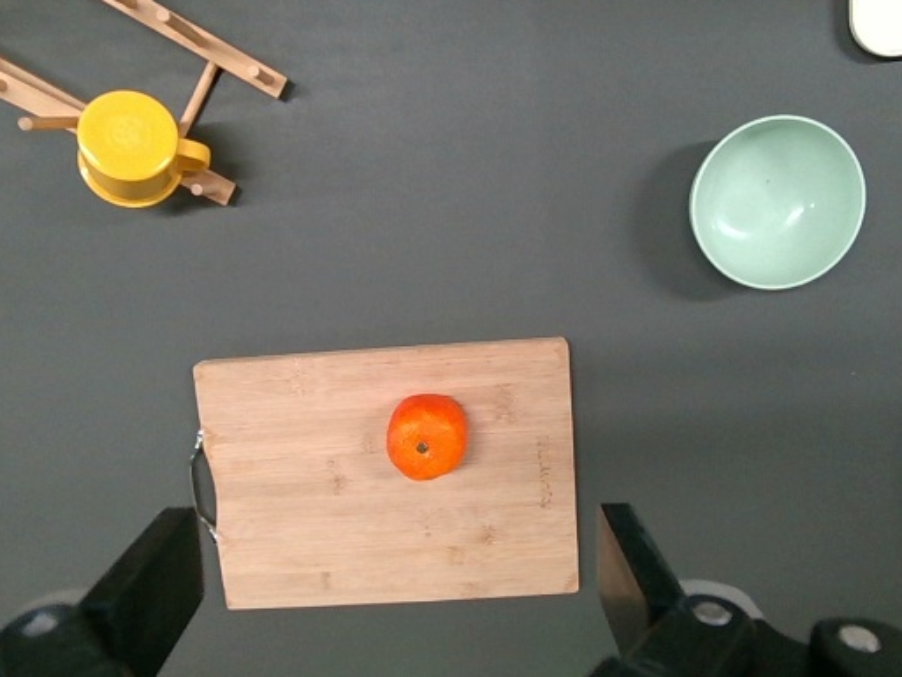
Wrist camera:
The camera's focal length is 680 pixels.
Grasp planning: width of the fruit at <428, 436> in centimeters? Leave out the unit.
6.6

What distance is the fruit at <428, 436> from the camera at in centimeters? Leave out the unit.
54.4

